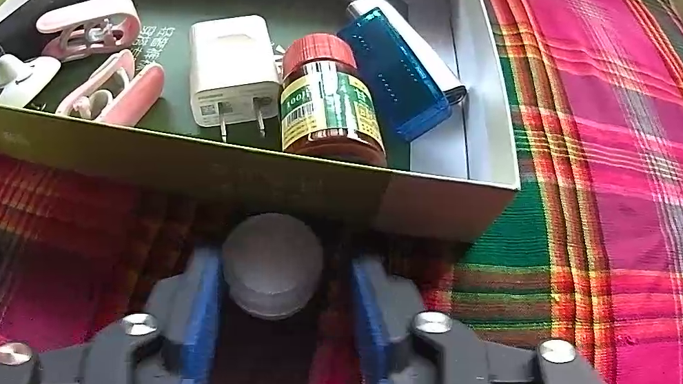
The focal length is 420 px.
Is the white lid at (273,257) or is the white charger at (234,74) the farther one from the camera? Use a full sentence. Out of the white lid at (273,257) and the white charger at (234,74), the one further from the camera is the white charger.
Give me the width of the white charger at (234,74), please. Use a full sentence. The real width of the white charger at (234,74) is roughly 31 millimeters.
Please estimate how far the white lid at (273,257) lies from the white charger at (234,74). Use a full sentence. Going straight from the white lid at (273,257) to the white charger at (234,74) covers 66 millimeters.
